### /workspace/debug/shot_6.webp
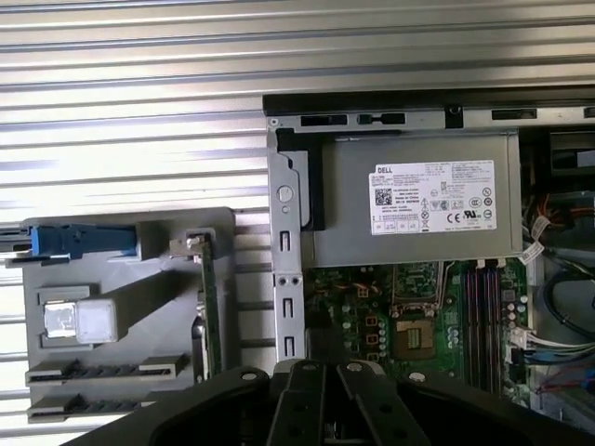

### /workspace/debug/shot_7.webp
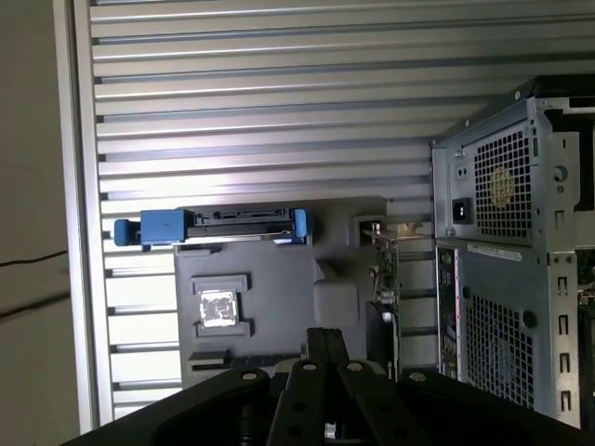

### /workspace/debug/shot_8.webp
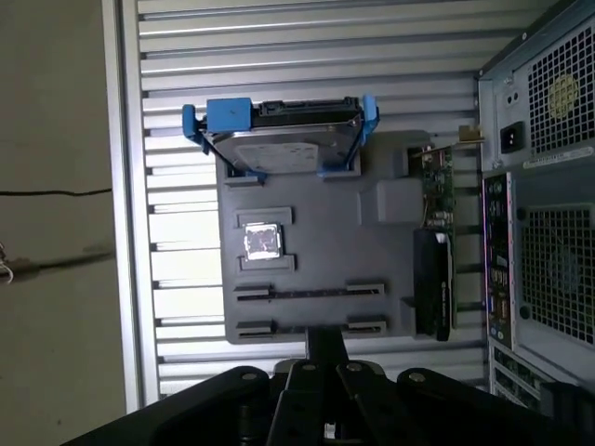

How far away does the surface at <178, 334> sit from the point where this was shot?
38.0 cm
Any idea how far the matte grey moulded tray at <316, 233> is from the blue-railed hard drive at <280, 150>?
12.3 cm
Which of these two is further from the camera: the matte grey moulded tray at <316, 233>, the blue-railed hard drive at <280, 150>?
the matte grey moulded tray
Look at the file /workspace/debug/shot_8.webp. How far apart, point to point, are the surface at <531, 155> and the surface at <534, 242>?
7.6 cm
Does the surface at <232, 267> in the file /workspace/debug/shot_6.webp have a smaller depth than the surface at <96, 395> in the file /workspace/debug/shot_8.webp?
yes
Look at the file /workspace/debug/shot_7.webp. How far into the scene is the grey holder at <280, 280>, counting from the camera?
36.9 cm
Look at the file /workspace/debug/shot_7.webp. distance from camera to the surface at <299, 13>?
36.9 cm
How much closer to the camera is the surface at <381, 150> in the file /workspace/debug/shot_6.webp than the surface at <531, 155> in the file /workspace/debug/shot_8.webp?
8.3 cm
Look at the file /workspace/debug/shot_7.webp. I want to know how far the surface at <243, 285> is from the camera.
35.9 cm
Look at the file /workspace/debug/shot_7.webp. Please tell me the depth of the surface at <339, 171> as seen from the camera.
37.3 cm
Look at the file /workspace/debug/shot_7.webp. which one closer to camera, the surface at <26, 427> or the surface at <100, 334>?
the surface at <100, 334>
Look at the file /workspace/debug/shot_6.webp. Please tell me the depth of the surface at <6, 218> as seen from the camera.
37.4 cm
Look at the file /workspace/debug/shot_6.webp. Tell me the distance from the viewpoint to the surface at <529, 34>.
36.5 cm
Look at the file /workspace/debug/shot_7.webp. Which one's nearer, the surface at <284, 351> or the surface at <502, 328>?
the surface at <502, 328>
